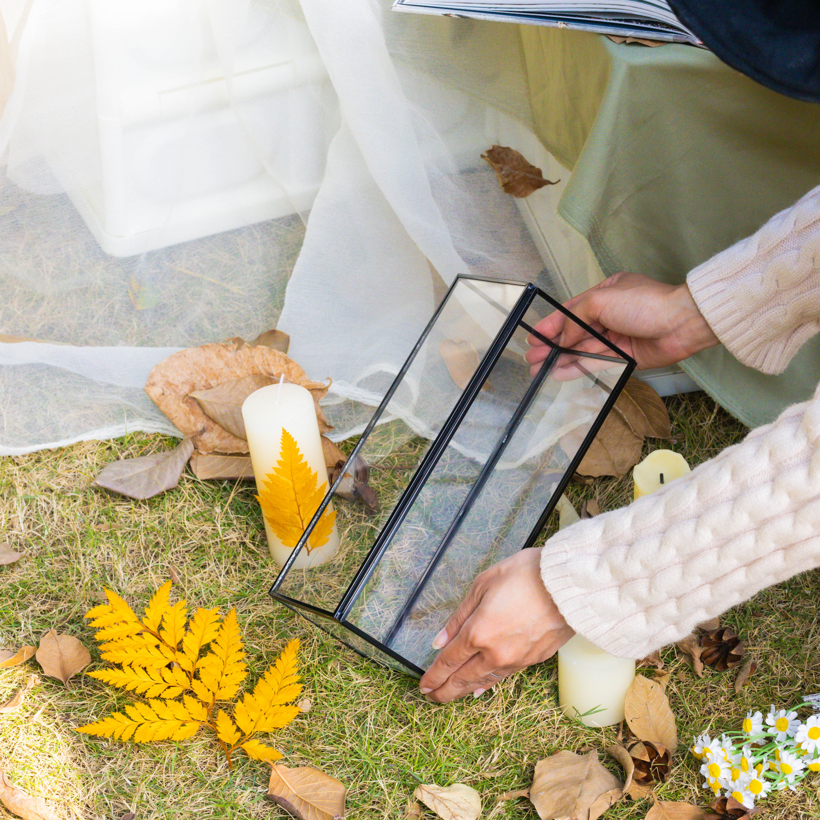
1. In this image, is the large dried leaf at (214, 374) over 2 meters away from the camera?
no
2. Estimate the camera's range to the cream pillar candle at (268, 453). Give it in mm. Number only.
985
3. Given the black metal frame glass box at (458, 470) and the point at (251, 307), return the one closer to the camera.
black metal frame glass box at (458, 470)
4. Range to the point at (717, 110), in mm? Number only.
961
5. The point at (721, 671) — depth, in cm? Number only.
95.4
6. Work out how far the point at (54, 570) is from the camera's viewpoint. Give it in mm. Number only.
1041
